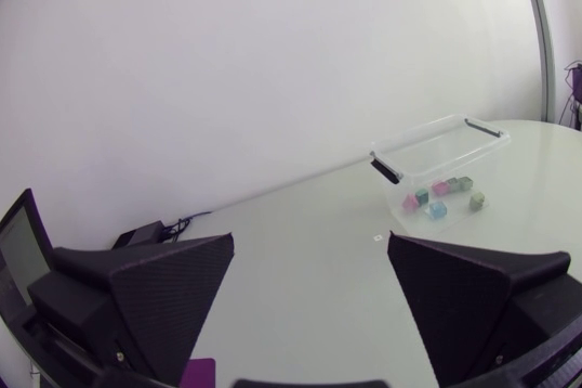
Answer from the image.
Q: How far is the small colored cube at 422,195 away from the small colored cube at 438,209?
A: about 8.3 centimetres
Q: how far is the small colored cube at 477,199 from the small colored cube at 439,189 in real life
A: about 15.8 centimetres
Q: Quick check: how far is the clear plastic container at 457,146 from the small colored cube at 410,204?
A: about 24.9 centimetres
